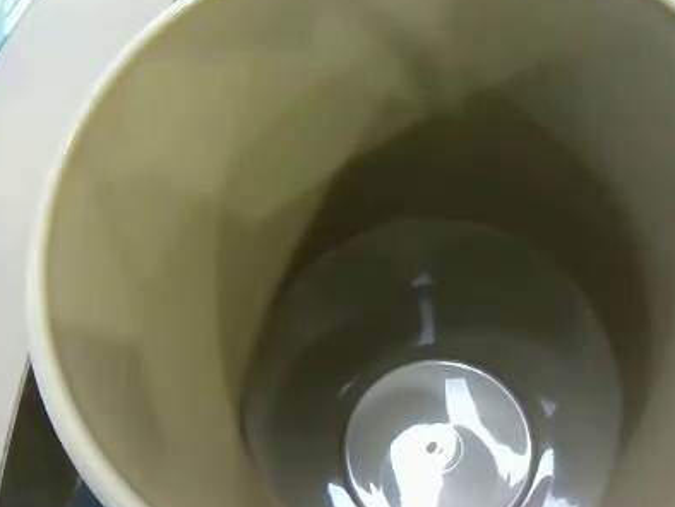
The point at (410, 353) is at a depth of 6.2 inches.
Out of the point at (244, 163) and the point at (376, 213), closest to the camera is the point at (244, 163).
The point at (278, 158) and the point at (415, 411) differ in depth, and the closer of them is the point at (278, 158).
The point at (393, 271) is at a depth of 6.1 inches.
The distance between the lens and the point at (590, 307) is 5.4 inches.
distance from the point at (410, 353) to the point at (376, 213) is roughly 1.5 inches
